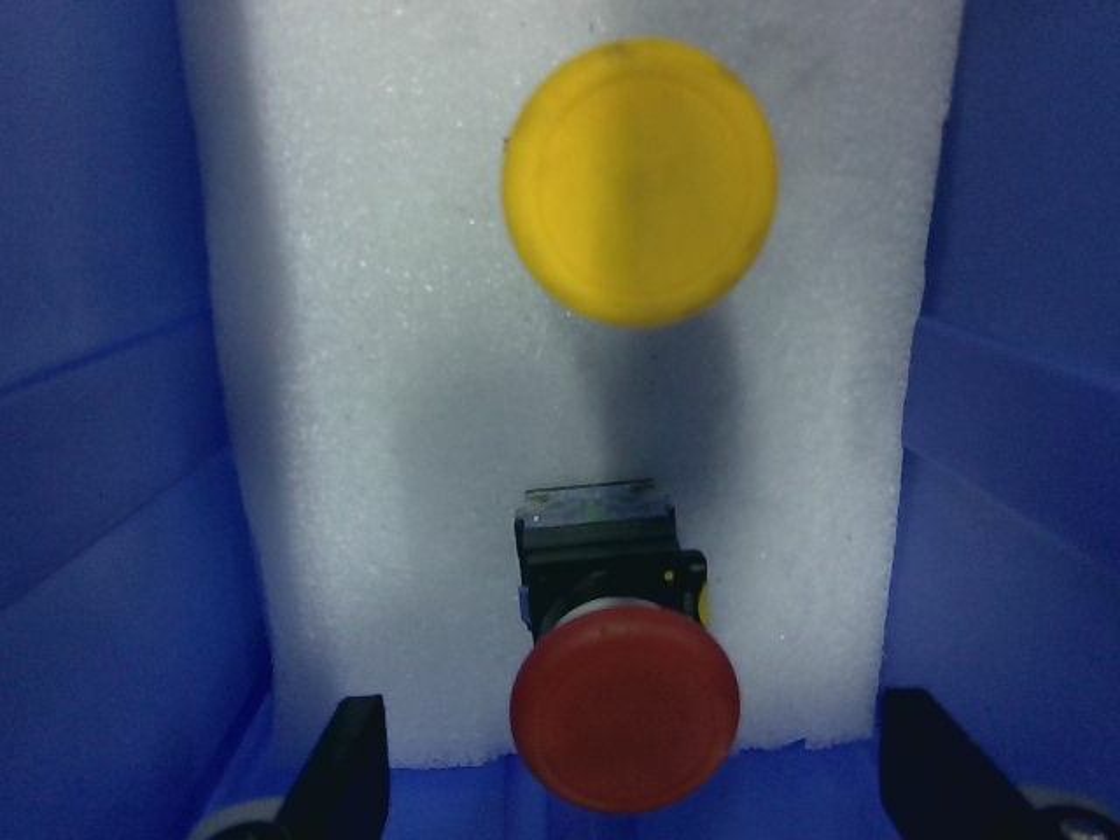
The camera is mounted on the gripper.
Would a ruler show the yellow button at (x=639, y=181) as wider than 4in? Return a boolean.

False

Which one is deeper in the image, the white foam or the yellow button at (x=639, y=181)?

white foam

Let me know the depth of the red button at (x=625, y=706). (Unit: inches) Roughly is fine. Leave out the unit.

5

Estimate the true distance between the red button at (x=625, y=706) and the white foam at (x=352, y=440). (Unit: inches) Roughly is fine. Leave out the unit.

4

